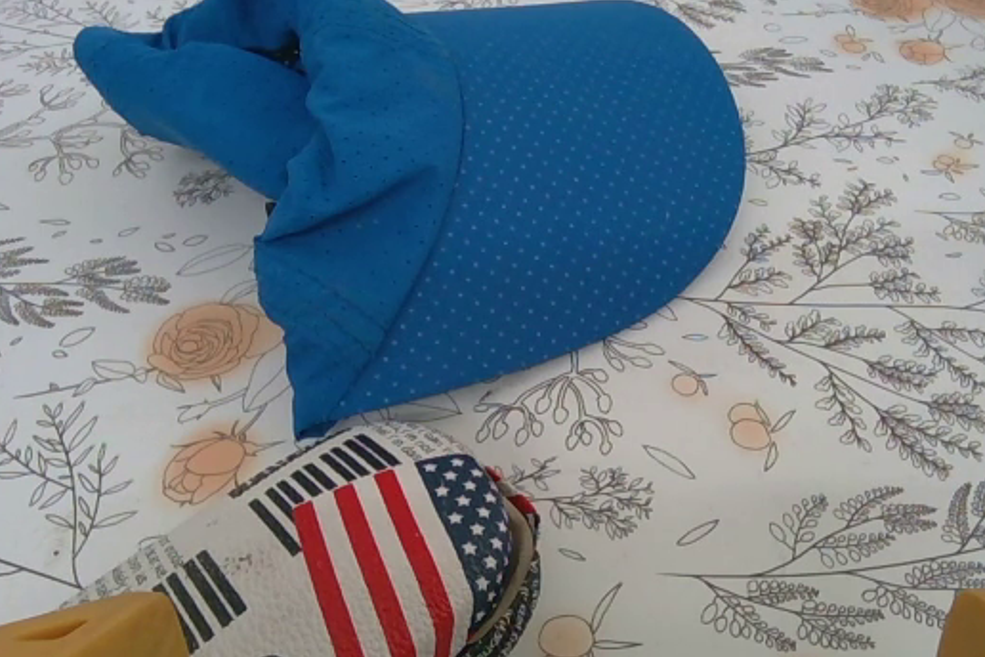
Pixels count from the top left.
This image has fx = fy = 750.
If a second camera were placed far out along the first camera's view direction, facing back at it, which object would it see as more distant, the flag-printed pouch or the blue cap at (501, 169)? The flag-printed pouch.
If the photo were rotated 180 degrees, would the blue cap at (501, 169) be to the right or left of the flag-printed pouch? Left.
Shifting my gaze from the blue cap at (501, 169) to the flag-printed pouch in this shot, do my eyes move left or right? Left.
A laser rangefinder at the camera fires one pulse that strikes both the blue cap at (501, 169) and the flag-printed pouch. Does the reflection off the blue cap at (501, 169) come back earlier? No.
